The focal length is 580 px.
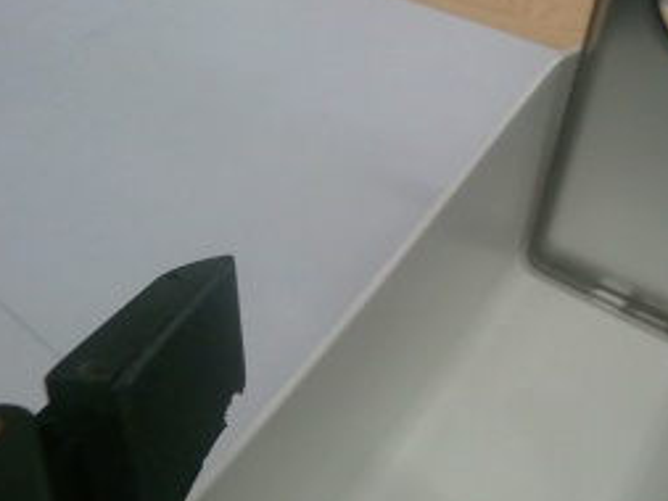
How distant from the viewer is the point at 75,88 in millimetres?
404

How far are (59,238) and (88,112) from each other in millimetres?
101

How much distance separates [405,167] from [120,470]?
256 millimetres

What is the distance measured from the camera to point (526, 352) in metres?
0.230

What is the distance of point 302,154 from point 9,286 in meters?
0.163

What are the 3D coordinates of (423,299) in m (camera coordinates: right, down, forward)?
(0.030, 0.016, 0.188)

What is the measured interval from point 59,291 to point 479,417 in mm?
216

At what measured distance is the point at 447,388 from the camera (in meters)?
0.228

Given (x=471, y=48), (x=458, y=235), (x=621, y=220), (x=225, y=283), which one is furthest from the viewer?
(x=471, y=48)

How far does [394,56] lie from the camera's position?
0.360 meters

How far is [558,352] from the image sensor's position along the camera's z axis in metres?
0.228

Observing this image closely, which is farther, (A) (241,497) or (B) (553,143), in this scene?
(B) (553,143)

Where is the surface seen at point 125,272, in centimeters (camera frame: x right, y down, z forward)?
(-10.3, 1.1, 30.5)

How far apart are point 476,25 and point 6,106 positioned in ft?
1.015

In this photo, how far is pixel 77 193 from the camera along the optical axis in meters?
0.346

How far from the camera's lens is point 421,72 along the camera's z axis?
347mm

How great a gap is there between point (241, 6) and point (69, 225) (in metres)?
0.201

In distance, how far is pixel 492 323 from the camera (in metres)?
0.239

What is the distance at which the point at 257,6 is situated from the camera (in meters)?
0.420

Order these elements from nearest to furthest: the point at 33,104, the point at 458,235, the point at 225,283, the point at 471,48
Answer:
1. the point at 225,283
2. the point at 458,235
3. the point at 471,48
4. the point at 33,104

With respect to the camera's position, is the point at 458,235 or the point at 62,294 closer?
the point at 458,235

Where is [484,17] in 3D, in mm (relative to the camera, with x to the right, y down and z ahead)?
(108, -166, 399)

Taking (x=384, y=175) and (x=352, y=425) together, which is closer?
(x=352, y=425)
